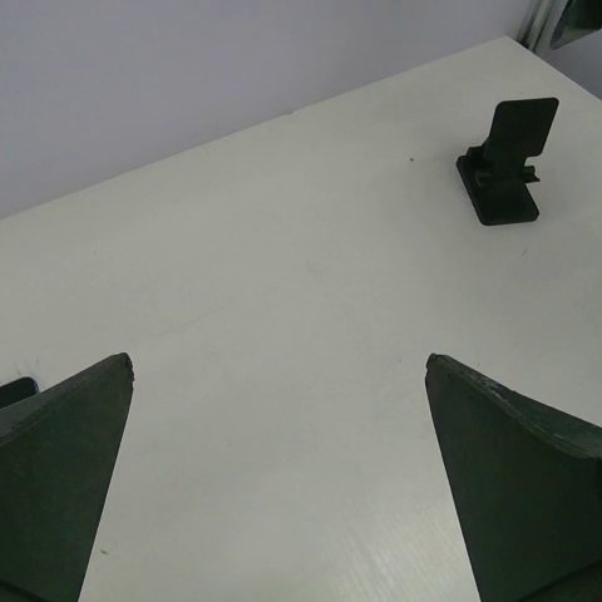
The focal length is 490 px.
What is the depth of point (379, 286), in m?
0.539
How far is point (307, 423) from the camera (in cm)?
46.3
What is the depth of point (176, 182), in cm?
63.1
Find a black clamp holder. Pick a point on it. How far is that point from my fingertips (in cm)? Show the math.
Where the fingertips would meet: at (278, 365), depth ≈ 14.9 cm
Black clamp holder: at (497, 174), depth ≈ 56.8 cm
Ahead = object depth - fingertip depth = 56.8 - 14.9 = 41.9 cm
Right of the fingertips ≈ 25.0 cm
Down from the fingertips ≈ -17.3 cm
Distance = √(ahead² + right² + down²) = √(41.9² + 25.0² + (-17.3)²) = 51.8 cm
